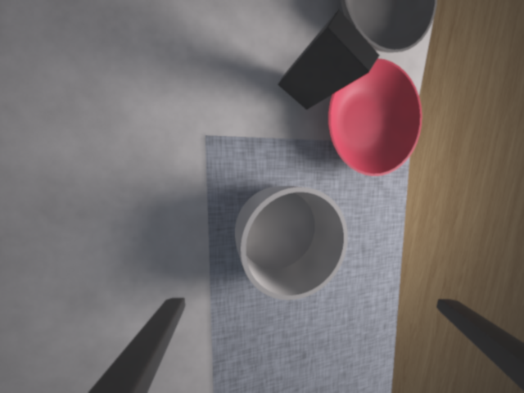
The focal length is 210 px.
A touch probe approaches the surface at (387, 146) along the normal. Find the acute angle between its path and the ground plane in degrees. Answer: Around 57°.
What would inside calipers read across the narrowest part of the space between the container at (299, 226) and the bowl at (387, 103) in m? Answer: Around 0.055 meters.
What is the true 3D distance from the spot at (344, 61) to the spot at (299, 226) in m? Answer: Around 0.187 meters.
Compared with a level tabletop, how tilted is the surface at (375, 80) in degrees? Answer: Around 39°.
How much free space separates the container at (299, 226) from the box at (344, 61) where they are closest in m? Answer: Around 0.098 meters.
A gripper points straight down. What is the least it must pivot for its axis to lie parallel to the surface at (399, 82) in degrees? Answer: Around 38°.
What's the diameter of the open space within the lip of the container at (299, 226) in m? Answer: Around 0.111 meters.
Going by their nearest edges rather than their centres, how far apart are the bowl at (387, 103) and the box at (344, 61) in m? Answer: Around 0.008 meters.
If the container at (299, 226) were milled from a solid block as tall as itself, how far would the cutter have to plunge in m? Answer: Around 0.058 meters.
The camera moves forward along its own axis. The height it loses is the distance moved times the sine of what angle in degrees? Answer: Around 73°.
